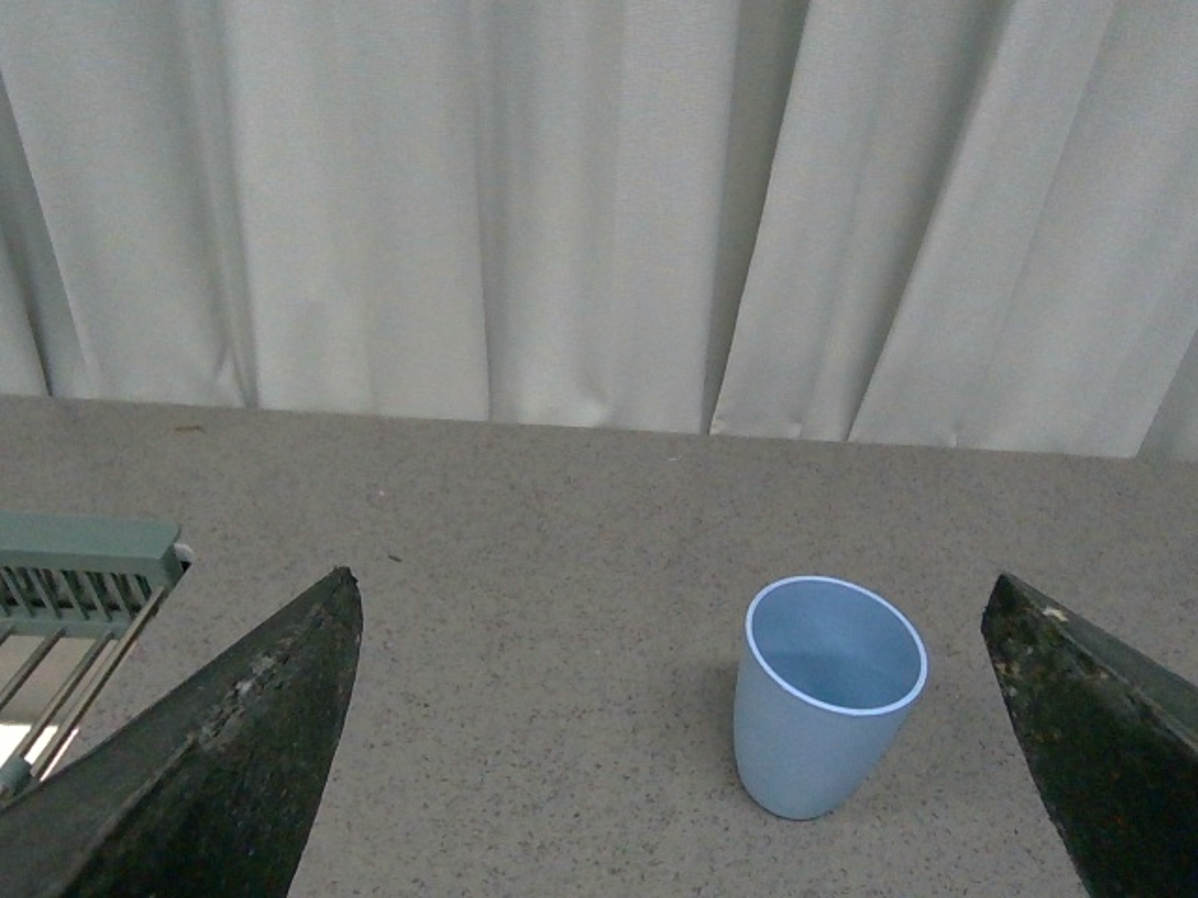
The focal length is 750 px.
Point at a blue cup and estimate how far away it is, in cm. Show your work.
Location: (833, 665)
Opposite edges: (813, 815), (845, 582)
Apparent size = √((845 − 813)² + (815 − 582)²) = 235 px
Actual size ≈ 11.2 cm
Distance from the camera = focal length × actual size / apparent size = 750 × 11.2 / 235 = 35.7 cm
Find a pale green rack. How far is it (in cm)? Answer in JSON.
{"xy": [85, 580], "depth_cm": 47.6}
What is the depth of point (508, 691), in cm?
41.8
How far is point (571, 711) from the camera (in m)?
0.410
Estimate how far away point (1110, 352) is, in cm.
61.2
